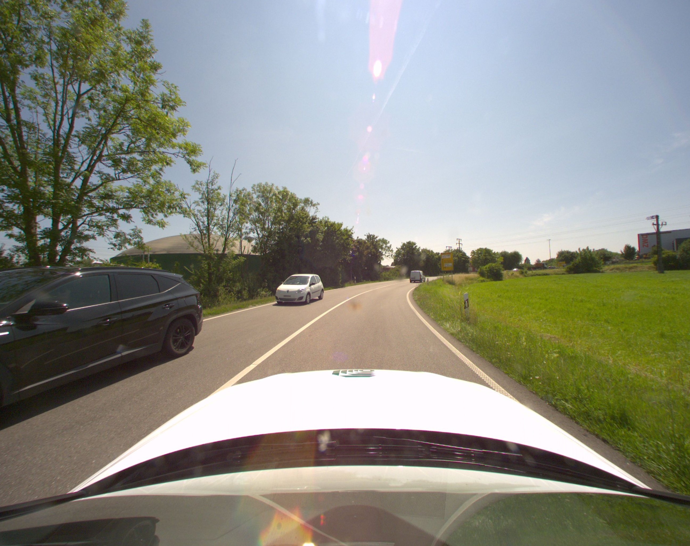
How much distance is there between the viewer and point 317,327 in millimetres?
7359

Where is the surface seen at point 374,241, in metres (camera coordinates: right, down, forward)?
(4.34, -5.16, 45.57)

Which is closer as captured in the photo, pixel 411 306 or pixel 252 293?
pixel 411 306

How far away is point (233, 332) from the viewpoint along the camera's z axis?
6.84 m

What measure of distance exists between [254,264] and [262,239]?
18.1m

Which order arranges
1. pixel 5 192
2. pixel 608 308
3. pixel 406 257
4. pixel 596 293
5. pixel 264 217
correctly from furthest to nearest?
1. pixel 406 257
2. pixel 596 293
3. pixel 264 217
4. pixel 608 308
5. pixel 5 192

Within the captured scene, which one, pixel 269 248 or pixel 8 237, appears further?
pixel 269 248

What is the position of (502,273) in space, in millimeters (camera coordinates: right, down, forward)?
(39219, 422, 66328)

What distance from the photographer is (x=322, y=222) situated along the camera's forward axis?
2861cm

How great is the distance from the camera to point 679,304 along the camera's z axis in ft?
49.1

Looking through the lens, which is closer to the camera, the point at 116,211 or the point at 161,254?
the point at 116,211

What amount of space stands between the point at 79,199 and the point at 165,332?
5.55 metres

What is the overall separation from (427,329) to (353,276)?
102 feet

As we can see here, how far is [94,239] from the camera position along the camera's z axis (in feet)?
28.4

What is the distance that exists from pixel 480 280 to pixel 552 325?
164ft

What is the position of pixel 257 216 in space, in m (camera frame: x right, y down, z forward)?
(-6.66, -3.85, 18.51)

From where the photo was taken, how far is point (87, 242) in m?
7.96

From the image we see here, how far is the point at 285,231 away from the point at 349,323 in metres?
15.4

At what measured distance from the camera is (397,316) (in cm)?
912

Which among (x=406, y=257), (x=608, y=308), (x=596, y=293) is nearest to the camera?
(x=608, y=308)

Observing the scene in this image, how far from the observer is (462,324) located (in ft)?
21.6

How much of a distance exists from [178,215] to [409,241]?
185 ft

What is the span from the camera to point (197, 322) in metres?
5.20
